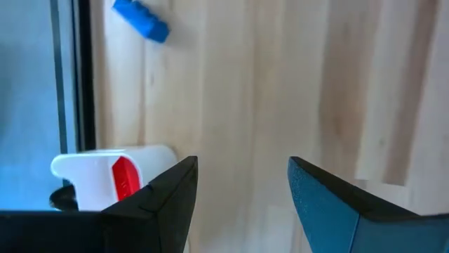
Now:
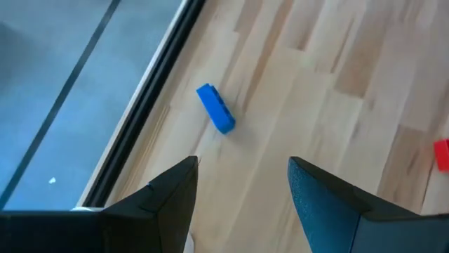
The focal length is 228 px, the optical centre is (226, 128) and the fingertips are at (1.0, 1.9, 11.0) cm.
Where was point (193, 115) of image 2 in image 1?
[128, 36]
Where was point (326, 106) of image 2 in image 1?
out of view
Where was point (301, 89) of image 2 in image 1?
out of view
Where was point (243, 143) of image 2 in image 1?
[183, 44]
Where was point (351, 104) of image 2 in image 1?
out of view
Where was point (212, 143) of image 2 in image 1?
[155, 54]
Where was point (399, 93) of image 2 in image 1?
out of view
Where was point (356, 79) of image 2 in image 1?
out of view
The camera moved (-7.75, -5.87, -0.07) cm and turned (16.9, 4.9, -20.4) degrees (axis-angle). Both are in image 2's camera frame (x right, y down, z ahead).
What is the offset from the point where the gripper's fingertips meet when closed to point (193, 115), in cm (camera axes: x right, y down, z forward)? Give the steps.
Same point in image 1: (128, 36)
Lens distortion: small
With the camera's turn undone = (128, 36) rotated by (-16.9, -4.9, 20.4) degrees = (140, 75)
Parallax in x = 140 - 193 = -53 px
Pixels from centre = 140 - 226 = -86 px
Depth = (focal length · move right - pixels from centre · move ahead) / parallax = (228 · (-7.75) - (-86) · (-0.07)) / (-53) = (-1767 - 6.02) / (-53) = -1773.02 / (-53) = 33.5 cm
Right of the camera = (x - centre x) · depth / focal length = (193 - 226) · 33.5 / 228 = -4.8 cm
Down from the camera = (y - centre y) · depth / focal length = (115 - 128) · 33.5 / 228 = -1.9 cm
From the fingertips = (right, down, depth) - fingertips = (-4.8, -1.9, 33.5) - (1.0, 1.9, 11.0) = (-5.8, -3.8, 22.5) cm
Would closing now pinch that exact spot? no
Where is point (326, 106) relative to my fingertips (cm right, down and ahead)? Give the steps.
Same point in image 1: out of view, so can't triangulate
Depth by eye ≈ 29.2 cm
Right of the camera ≈ 13.0 cm
Down from the camera ≈ -2.8 cm
From the fingertips = (right, down, depth) - fingertips = (13.0, -2.8, 29.2) - (1.0, 1.9, 11.0) = (12.0, -4.7, 18.2) cm
Would closing now pinch that exact spot? no
